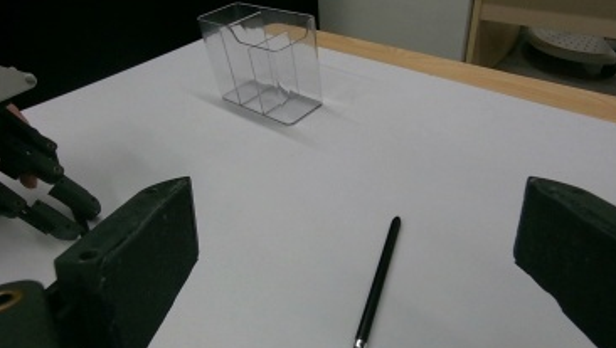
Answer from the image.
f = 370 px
The spot at pixel (x=150, y=101) lies at roughly 48.3 centimeters from the camera.
Of the spot at pixel (x=118, y=338) and the spot at pixel (x=361, y=0), the shallower in depth is the spot at pixel (x=118, y=338).
The spot at pixel (x=280, y=105) lies at a distance from the spot at pixel (x=332, y=347) of about 24.9 centimeters.
Of the two, the spot at pixel (x=493, y=52) and the spot at pixel (x=280, y=105), the one nearest the camera is the spot at pixel (x=280, y=105).
The estimated depth of the spot at pixel (x=332, y=347) from the camera is 21.4 centimeters.
Taking depth into account, the spot at pixel (x=118, y=338) and the spot at pixel (x=150, y=101) are 47.1 centimeters apart.
The camera is separated from the spot at pixel (x=142, y=78) by 54.5 centimeters.
distance from the spot at pixel (x=142, y=78) to the spot at pixel (x=361, y=0) is roughly 132.7 centimeters
